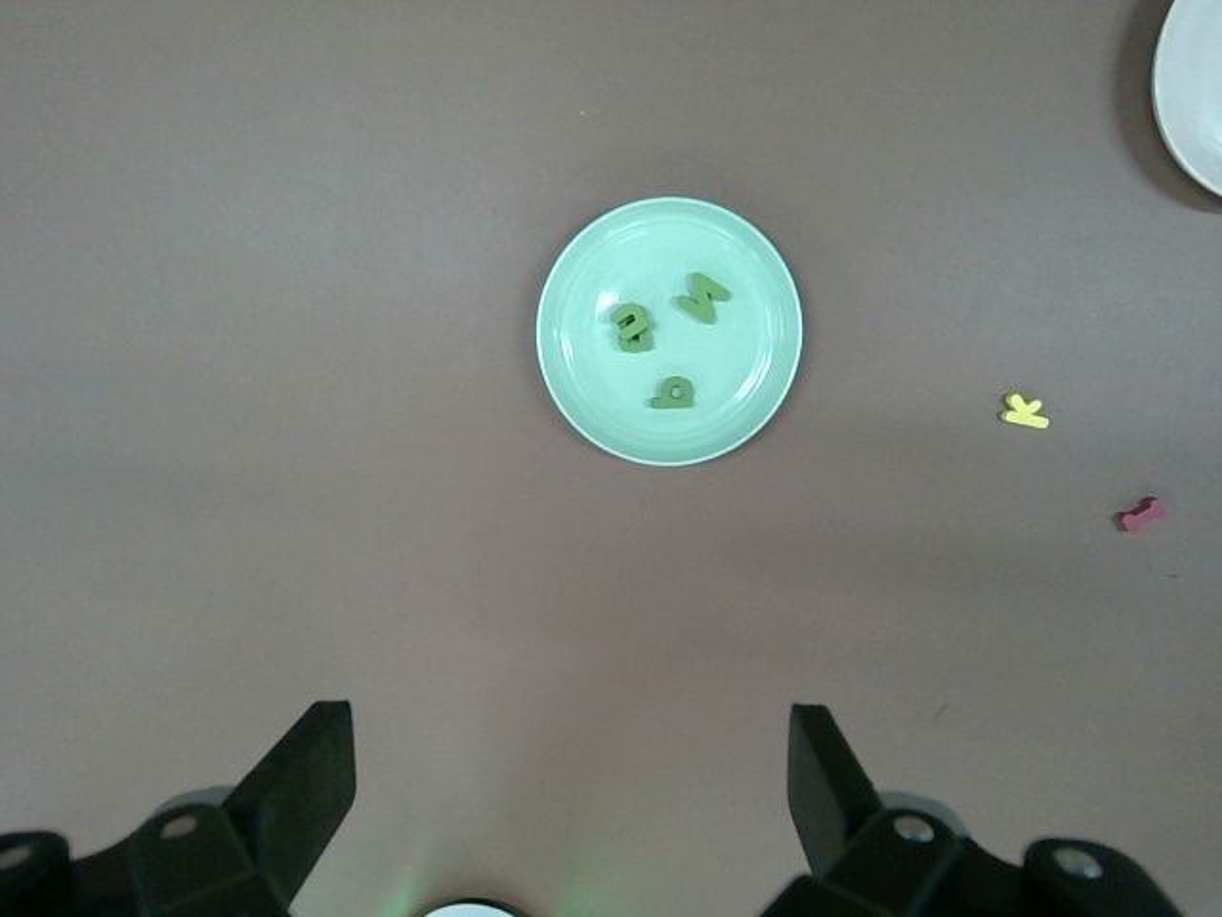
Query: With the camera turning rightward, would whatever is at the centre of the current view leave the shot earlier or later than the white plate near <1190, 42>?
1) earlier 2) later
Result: 1
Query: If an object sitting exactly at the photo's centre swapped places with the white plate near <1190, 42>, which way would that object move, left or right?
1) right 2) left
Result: 1
